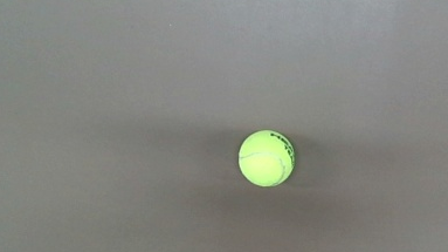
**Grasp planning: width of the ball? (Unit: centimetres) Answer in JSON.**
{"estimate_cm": 6.2}

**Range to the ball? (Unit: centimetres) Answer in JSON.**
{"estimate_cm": 49.8}

